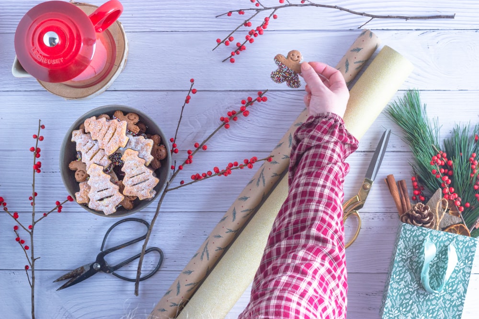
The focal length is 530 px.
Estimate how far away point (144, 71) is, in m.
0.93
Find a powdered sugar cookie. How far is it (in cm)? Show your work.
Pixel: (102, 191)
Edges: (92, 163), (111, 213)
Size in pixels = √((111 − 92)² + (213 − 163)²) = 53 px
Real size ≈ 8.4 cm
Depth = focal length × real size / size in pixels = 530 × 8.4 / 53 = 84.0 cm
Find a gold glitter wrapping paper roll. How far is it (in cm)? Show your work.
Pixel: (375, 89)
Edges: (349, 131), (398, 53)
Size in pixels = √((398 − 349)² + (131 − 53)²) = 92 px
Real size ≈ 15.4 cm
Depth = focal length × real size / size in pixels = 530 × 15.4 / 92 = 88.7 cm
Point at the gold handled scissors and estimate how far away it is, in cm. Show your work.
Pixel: (365, 186)
Edges: (345, 247), (388, 129)
Size in pixels = √((388 − 345)² + (247 − 129)²) = 126 px
Real size ≈ 21.7 cm
Depth = focal length × real size / size in pixels = 530 × 21.7 / 126 = 91.3 cm
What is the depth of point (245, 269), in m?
0.86
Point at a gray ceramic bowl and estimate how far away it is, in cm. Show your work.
Pixel: (72, 153)
Edges: (60, 151), (169, 167)
Size in pixels = √((169 − 60)² + (167 − 151)²) = 110 px
Real size ≈ 17.9 cm
Depth = focal length × real size / size in pixels = 530 × 17.9 / 110 = 86.2 cm
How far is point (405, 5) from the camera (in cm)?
91.9
